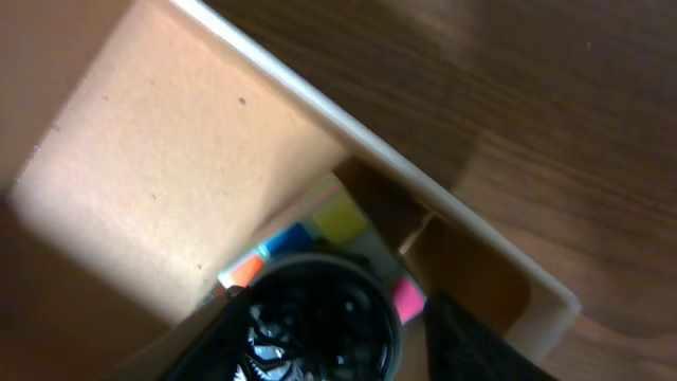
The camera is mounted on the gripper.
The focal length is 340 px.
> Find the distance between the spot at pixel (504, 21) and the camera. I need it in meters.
0.171 meters
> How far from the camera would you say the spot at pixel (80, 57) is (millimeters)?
162 millimeters
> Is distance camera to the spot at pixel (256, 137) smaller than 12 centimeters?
no
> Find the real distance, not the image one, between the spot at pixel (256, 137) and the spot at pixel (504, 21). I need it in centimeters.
13.7 centimeters
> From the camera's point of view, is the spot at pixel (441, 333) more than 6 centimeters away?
yes
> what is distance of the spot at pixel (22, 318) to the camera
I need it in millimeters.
175 millimeters
